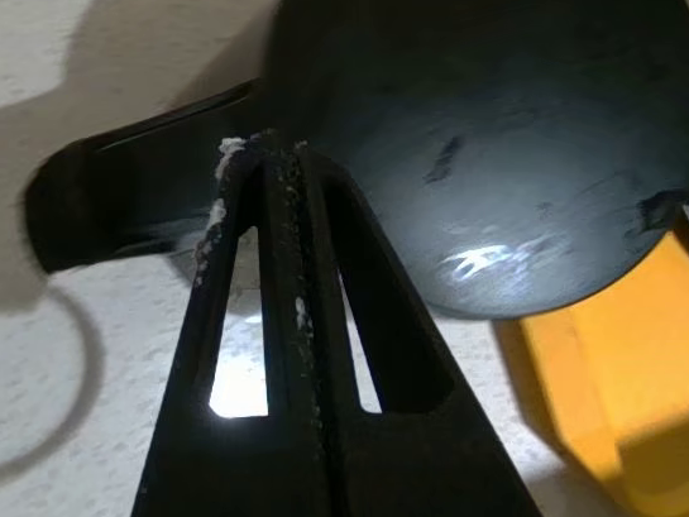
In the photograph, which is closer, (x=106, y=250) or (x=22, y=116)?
(x=106, y=250)

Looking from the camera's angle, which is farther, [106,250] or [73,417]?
[73,417]

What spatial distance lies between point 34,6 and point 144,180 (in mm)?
225

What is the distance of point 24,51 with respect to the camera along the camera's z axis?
380 millimetres

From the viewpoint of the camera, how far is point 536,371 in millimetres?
435

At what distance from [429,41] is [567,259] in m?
0.067

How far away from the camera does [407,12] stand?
22.1cm

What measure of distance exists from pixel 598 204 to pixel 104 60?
261 mm

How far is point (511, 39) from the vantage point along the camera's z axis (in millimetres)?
226

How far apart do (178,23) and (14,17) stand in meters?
0.082

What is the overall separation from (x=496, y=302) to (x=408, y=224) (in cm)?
3.1

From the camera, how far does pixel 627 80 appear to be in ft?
0.748

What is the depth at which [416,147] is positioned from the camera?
8.64 inches

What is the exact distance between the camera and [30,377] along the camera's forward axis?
14.72 inches

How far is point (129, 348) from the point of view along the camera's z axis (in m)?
0.391

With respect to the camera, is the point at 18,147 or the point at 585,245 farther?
the point at 18,147

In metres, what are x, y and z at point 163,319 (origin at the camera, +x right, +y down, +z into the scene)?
(-0.088, 0.029, 0.396)

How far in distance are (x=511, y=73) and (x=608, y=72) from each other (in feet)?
0.083

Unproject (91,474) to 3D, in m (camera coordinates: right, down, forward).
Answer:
(-0.119, 0.101, 0.381)

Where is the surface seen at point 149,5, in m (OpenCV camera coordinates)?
(-0.099, -0.129, 0.401)

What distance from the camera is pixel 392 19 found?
0.220m
